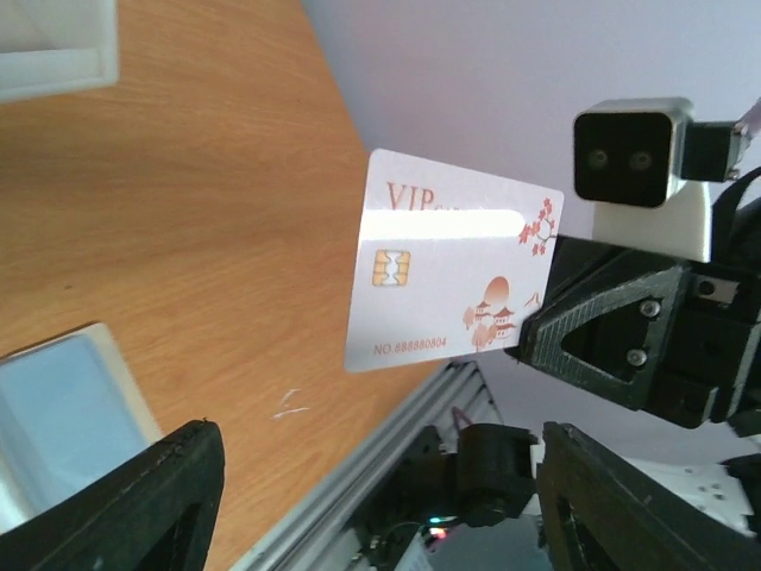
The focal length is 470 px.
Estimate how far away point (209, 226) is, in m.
0.437
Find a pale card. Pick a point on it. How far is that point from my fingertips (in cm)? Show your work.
Where the fingertips would meet: pixel (379, 446), depth ≈ 9.5 cm
Pale card: pixel (456, 249), depth ≈ 12.8 cm
Ahead = object depth - fingertip depth = 12.8 - 9.5 = 3.3 cm
Right of the fingertips ≈ 2.1 cm
Down from the fingertips ≈ -4.3 cm
Straight-line distance = √(ahead² + right² + down²) = √(3.3² + 2.1² + (-4.3)²) = 5.8 cm
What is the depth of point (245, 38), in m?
0.596
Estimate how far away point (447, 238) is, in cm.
12.5
